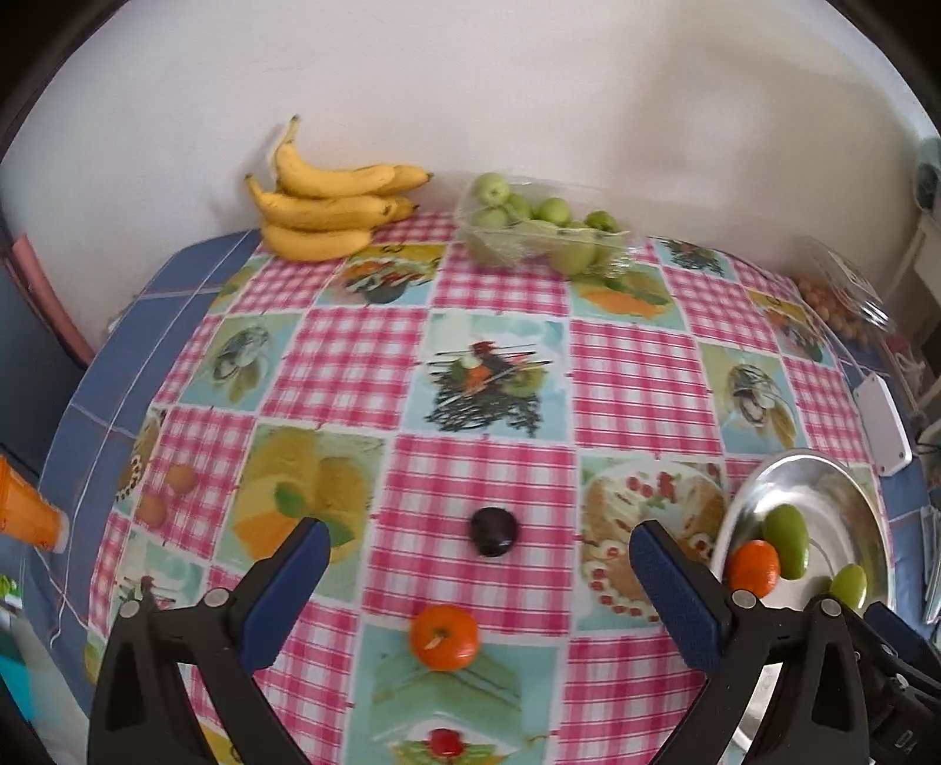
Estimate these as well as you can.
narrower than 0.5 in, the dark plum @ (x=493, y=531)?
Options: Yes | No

No

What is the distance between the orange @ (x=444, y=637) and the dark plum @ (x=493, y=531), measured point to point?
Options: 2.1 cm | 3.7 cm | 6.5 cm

6.5 cm

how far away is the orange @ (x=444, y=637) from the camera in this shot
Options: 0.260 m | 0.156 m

0.156 m

